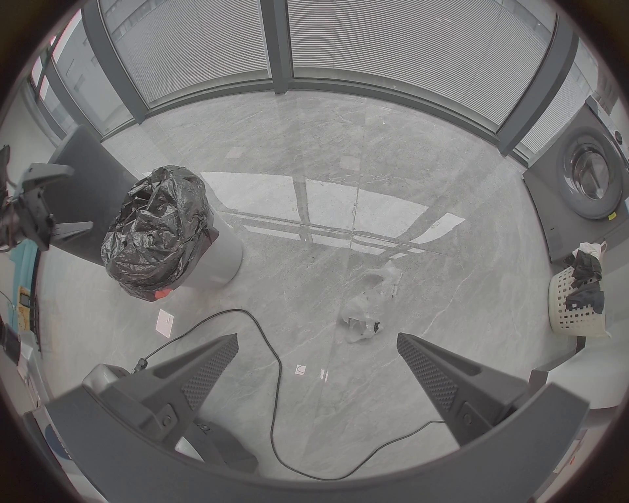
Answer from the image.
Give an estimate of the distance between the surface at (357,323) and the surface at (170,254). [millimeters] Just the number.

397

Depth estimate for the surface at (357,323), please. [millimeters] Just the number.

383

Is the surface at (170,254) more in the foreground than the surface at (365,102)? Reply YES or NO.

YES

